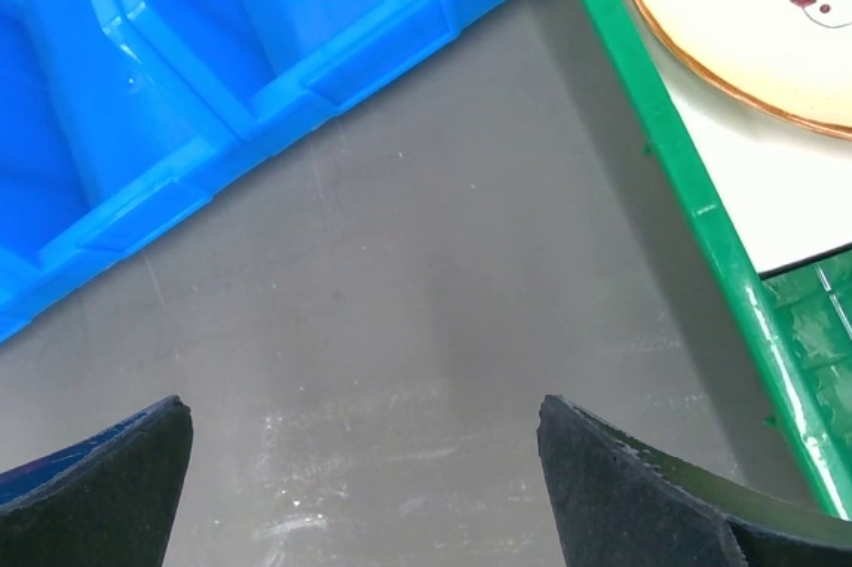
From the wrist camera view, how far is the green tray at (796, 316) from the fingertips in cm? 20.1 cm
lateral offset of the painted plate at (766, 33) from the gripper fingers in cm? 15.7 cm to the right
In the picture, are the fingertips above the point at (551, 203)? no
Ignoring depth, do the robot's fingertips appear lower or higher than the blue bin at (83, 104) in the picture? lower
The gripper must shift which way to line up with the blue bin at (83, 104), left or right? left
